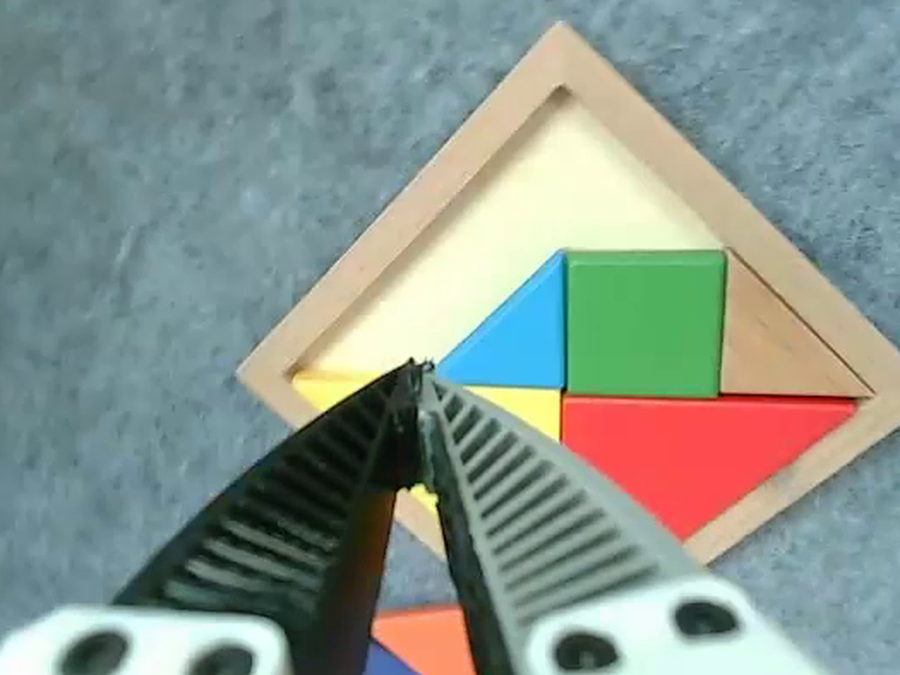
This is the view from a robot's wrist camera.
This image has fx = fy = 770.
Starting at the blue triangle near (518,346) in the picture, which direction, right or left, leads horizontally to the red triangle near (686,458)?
right
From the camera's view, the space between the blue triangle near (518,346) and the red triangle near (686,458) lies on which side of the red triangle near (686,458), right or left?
left
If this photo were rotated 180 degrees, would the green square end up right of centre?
no
